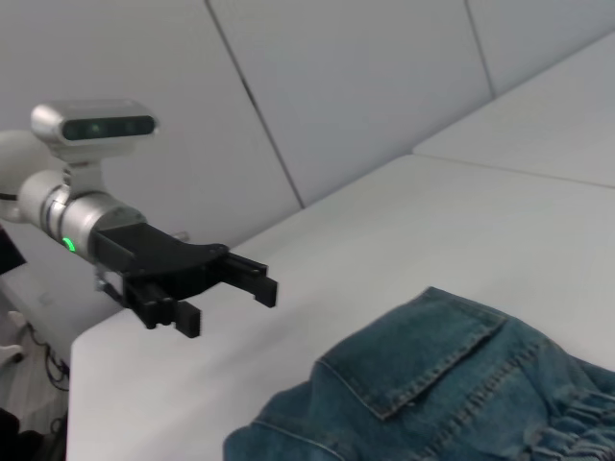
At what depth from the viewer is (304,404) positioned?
0.440 metres

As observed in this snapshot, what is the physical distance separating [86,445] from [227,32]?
55.9 cm

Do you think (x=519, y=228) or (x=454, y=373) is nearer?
(x=454, y=373)

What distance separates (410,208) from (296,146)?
24.5 cm

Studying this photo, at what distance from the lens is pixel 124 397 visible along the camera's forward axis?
2.048 ft

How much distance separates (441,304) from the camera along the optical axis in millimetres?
455

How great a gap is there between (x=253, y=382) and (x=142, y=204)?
0.408 metres

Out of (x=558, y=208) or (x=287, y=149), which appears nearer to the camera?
(x=558, y=208)

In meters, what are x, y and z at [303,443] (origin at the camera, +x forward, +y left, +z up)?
(0.404, 0.007, -0.146)

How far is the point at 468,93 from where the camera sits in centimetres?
98.8

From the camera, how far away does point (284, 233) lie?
0.870 meters

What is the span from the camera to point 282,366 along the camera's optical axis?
0.546m

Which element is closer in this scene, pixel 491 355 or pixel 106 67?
pixel 491 355

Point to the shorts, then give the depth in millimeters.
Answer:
(432, 385), 404 millimeters

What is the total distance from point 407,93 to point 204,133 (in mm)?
338

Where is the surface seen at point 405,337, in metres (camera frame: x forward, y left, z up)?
(0.449, -0.070, -0.082)

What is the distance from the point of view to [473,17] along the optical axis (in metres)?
0.948

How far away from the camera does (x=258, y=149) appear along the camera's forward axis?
88.9cm
